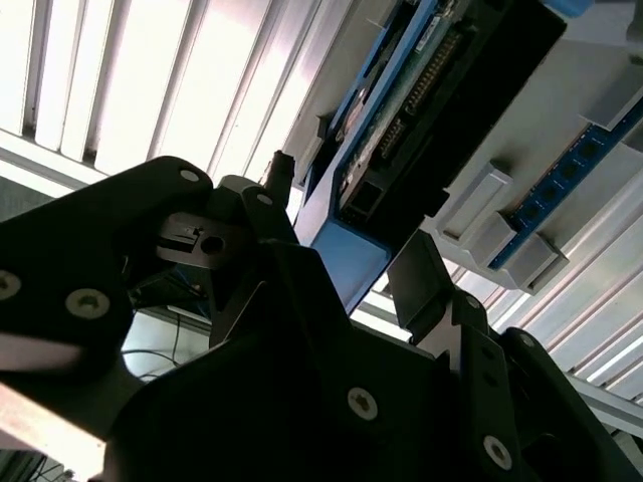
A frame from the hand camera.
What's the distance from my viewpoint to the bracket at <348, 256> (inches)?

The camera sees the bracket at <348, 256> at a depth of 4.6 in.

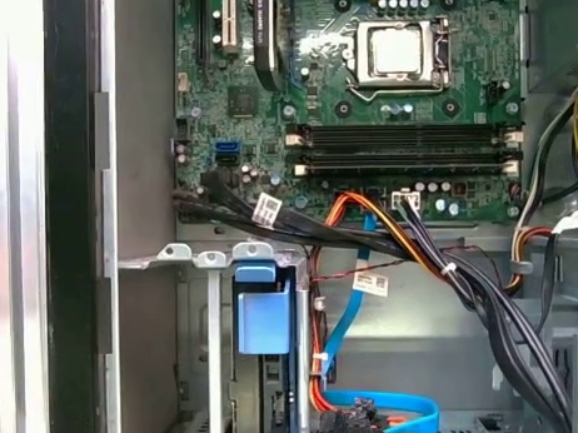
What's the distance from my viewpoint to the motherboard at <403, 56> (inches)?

The camera sees the motherboard at <403, 56> at a depth of 13.6 in.

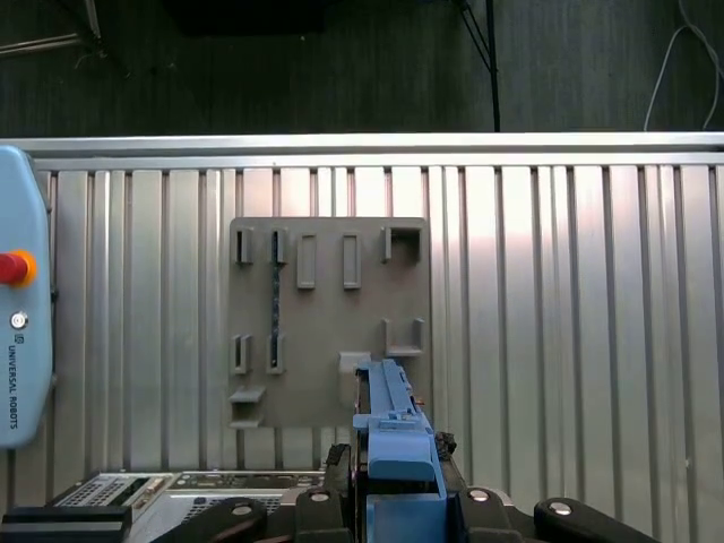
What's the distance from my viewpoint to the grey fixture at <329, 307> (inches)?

The camera sees the grey fixture at <329, 307> at a depth of 18.1 in.

